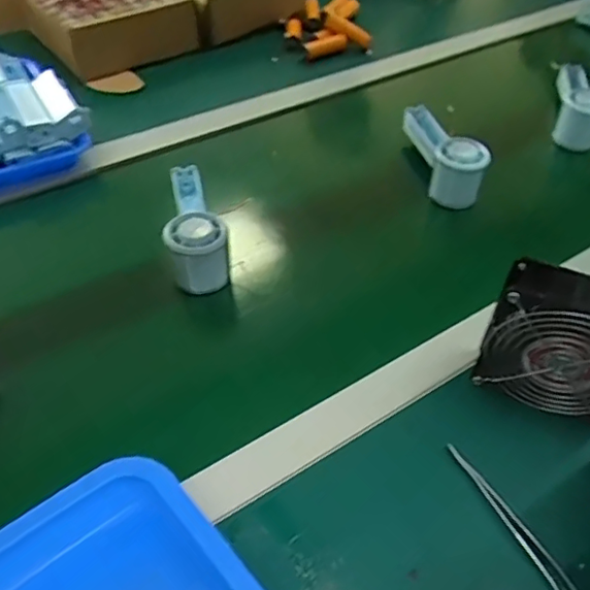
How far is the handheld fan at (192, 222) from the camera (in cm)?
61.5
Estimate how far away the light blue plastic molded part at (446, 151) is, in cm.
73.4
